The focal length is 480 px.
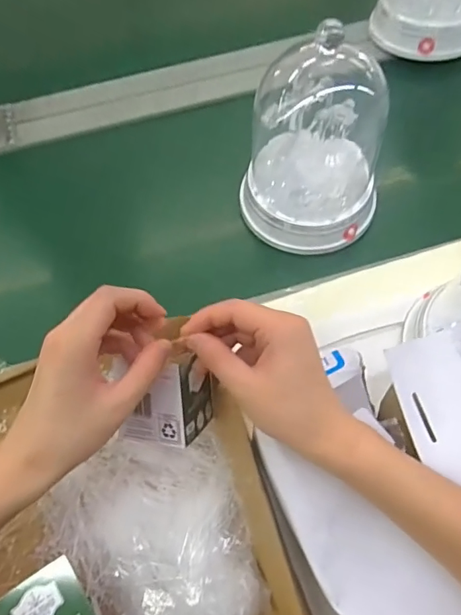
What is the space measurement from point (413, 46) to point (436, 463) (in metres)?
0.545

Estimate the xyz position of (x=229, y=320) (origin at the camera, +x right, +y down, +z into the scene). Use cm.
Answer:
(-0.1, 1.0, 33.7)

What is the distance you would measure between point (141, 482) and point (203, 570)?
89mm

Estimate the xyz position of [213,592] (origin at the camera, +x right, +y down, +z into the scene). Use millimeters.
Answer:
(-13, 218, 357)

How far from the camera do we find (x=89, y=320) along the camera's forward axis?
30.8cm

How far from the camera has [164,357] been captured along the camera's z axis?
0.342 m

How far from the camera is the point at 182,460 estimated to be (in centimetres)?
42.4

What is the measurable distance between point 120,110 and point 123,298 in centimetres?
45.5

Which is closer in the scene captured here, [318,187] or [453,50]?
[318,187]

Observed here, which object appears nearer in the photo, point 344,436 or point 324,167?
point 344,436

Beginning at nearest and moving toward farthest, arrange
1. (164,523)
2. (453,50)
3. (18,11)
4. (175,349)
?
1. (175,349)
2. (164,523)
3. (453,50)
4. (18,11)

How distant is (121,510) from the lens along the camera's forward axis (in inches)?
15.39

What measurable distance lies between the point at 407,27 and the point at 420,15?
27mm

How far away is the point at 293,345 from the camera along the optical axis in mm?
325

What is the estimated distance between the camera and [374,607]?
12.99 inches

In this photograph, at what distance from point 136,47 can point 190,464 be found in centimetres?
92.6

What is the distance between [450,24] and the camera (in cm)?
63.4

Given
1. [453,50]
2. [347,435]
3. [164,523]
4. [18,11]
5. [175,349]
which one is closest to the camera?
[347,435]

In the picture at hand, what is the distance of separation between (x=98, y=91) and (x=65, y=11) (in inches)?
14.62

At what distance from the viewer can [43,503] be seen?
0.404 meters

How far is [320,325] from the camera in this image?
483mm

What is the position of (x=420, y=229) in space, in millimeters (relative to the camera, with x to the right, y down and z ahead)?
(308, -124, 789)
